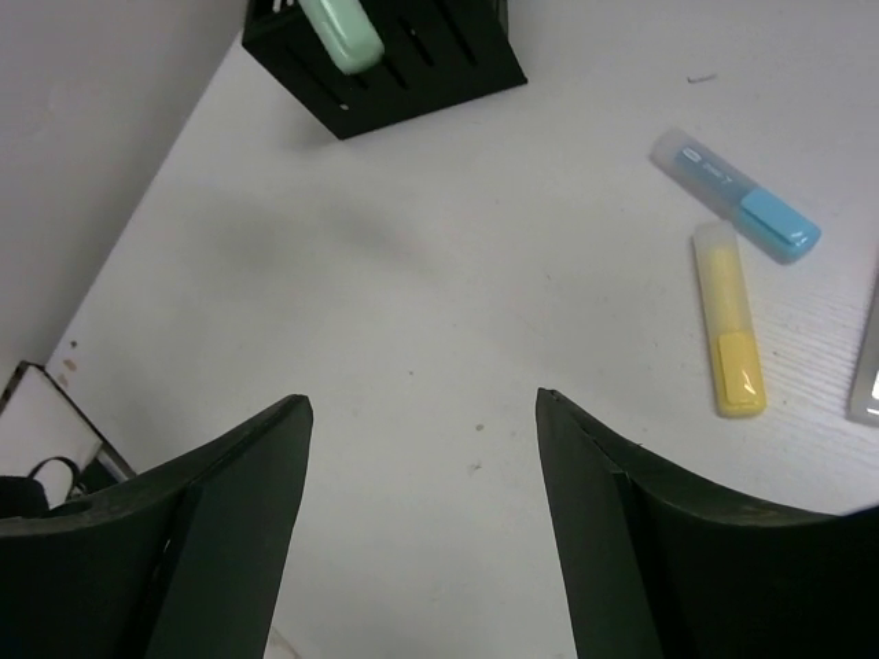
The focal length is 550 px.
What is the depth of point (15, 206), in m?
0.598
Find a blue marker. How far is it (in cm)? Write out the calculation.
Location: (742, 197)
Opposite edges: (719, 215), (747, 178)
Size in pixels = √((747 - 719)² + (215 - 178)²) = 46 px
Actual size ≈ 2.7 cm
Distance = focal length × actual size / size in pixels = 550 × 2.7 / 46 = 32.3 cm
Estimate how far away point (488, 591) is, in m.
0.338
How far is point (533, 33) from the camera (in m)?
0.449
